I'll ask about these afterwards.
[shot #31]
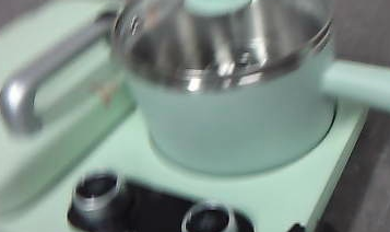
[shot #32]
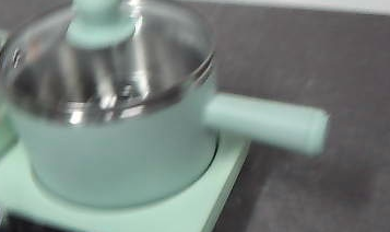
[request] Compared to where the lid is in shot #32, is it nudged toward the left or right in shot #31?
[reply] right
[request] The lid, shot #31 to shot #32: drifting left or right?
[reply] left
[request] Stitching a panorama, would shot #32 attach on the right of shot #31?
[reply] yes
